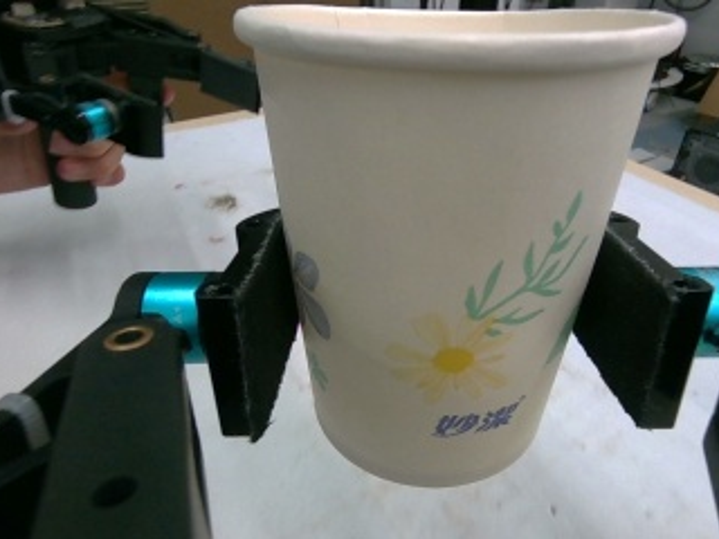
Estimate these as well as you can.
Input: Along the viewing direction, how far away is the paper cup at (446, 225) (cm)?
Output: 6.1cm
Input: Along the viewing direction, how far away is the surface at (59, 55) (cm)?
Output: 21.8cm
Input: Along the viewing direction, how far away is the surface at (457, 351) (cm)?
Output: 7.2cm
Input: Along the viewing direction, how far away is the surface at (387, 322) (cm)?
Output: 7.1cm
